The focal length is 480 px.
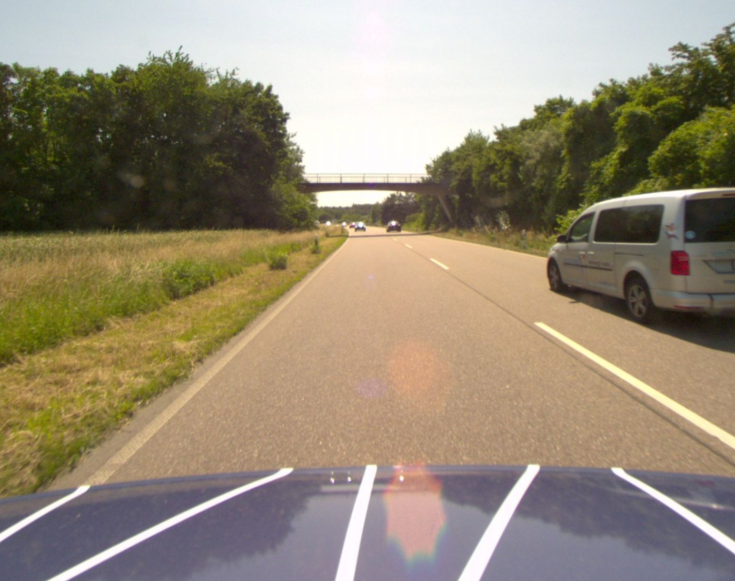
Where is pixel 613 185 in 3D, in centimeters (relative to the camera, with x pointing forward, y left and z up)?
(2127, -1123, 484)

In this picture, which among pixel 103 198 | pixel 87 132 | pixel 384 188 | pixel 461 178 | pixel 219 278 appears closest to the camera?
pixel 219 278

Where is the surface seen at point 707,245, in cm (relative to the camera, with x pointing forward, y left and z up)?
(511, -367, 50)

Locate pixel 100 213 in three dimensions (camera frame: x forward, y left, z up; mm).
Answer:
(42490, 23823, 6977)

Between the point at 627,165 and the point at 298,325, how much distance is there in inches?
775

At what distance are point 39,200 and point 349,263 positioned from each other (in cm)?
3391

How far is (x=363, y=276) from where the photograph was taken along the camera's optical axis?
1439 centimetres

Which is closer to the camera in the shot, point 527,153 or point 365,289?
point 365,289

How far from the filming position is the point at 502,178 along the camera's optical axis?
123 ft

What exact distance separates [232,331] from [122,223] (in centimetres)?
3769

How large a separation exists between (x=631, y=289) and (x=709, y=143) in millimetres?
11636

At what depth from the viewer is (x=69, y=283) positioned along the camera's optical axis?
27.6ft

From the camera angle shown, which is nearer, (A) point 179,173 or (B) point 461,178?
(A) point 179,173

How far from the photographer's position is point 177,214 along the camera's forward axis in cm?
4005

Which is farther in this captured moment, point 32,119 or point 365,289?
point 32,119

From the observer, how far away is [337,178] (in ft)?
185

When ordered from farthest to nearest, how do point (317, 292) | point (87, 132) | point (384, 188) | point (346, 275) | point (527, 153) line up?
1. point (384, 188)
2. point (87, 132)
3. point (527, 153)
4. point (346, 275)
5. point (317, 292)

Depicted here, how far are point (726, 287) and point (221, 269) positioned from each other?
11.4 meters

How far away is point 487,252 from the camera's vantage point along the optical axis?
21.9m

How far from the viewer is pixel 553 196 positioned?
1028 inches

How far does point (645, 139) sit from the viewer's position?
2127cm

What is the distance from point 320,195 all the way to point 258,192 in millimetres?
18083

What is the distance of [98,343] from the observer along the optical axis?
712 cm
